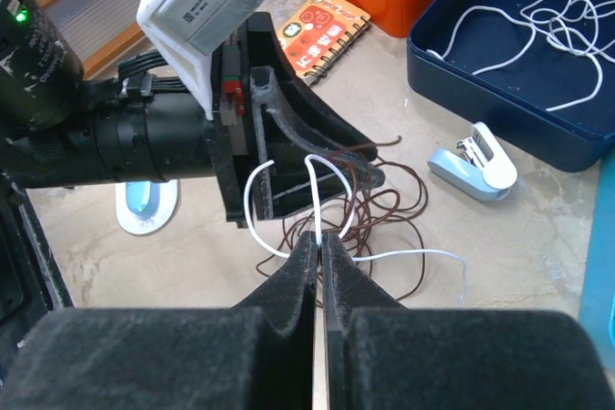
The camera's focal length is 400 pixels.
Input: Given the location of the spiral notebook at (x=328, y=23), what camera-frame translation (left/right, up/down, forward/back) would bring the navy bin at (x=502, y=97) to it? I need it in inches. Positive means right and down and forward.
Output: -5.3, -4.3, 4.7
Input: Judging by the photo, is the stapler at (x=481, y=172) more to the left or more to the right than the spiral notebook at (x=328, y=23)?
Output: right
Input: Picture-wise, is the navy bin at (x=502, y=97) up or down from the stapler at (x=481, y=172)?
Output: up
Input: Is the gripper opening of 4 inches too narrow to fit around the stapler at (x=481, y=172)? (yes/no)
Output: No
